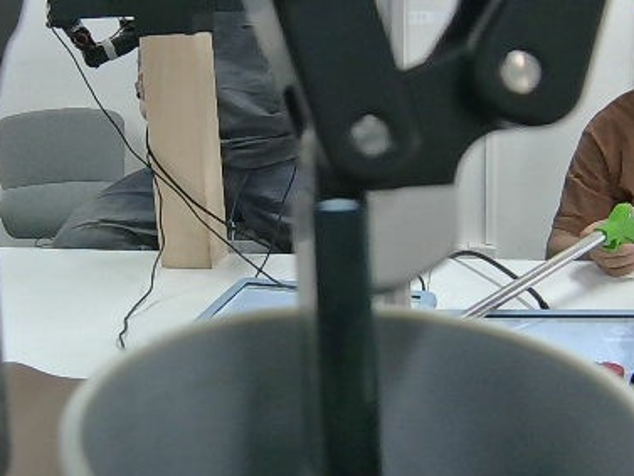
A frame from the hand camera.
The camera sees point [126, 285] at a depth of 49.9 in.
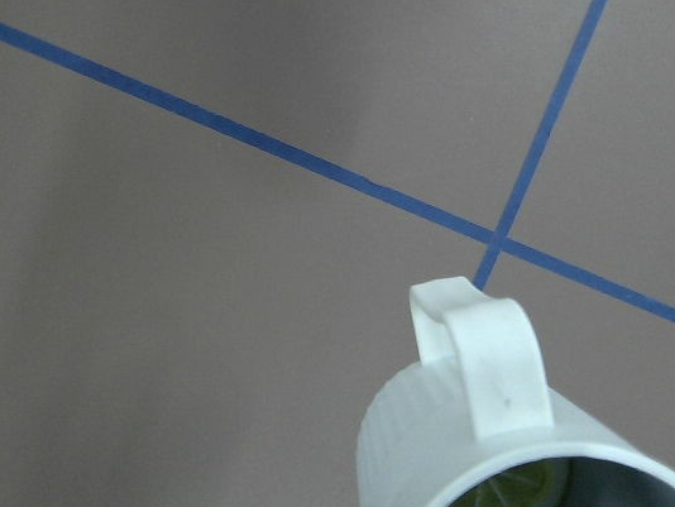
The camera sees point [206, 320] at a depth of 15.3 in.
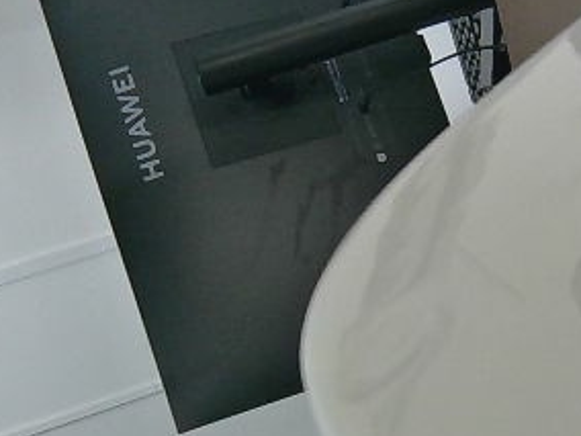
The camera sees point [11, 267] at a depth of 103.6 in.
